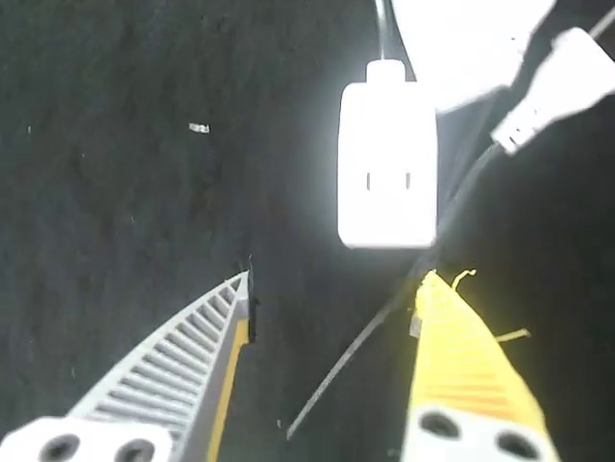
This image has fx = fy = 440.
Between the surface at <497, 101> and the surface at <74, 127>, the one lying at greater depth is the surface at <74, 127>.
The surface at <334, 130> lies at a distance from the two-slot socket at <386, 177> of about 0.023 m.
The depth of the surface at <308, 228> is 0.145 m.
The camera depth at the two-slot socket at <386, 177> is 0.141 m.
